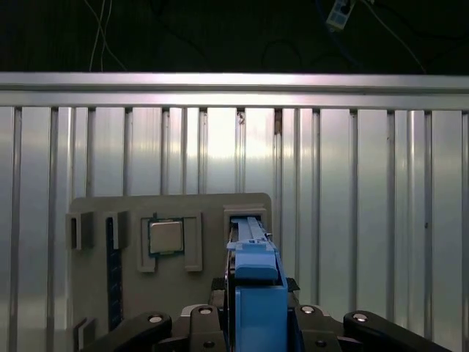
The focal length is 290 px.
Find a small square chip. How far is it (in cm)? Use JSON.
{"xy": [166, 236], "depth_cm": 28.8}
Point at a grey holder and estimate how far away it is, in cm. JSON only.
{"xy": [212, 210], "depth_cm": 29.8}
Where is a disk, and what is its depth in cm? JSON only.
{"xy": [253, 246], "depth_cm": 14.1}
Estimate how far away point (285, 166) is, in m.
0.31
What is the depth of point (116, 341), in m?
0.10
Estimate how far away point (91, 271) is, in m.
0.30
